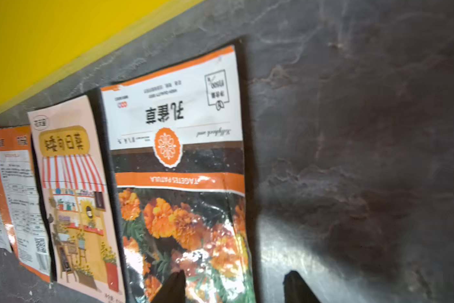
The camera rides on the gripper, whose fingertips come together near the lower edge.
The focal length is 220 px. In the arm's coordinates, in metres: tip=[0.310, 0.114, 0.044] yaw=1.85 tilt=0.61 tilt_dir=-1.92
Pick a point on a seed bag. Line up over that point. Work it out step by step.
Seed bag: pixel (180, 159)
Spot straight below the gripper: (259, 252)
Offset right in the image ≈ -0.052 m
Offset up in the image ≈ 0.046 m
Image right, in the arm's axes = (cos(yaw), sin(yaw)) = (cos(1.85), sin(1.85)) = (-0.276, 0.961)
Image up, in the arm's axes = (-sin(yaw), cos(yaw)) = (-0.961, -0.276)
Move = offset right × image right + offset up × image up = -0.052 × (-0.276, 0.961) + 0.046 × (-0.961, -0.276) = (-0.030, -0.063) m
Target = tip + move = (0.310, 0.114) + (-0.030, -0.063) = (0.280, 0.051) m
Length of the move = √((-0.030)² + (-0.063)²) = 0.070 m
Already lined up (within 0.02 m)? 0.070 ≥ 0.02, so no
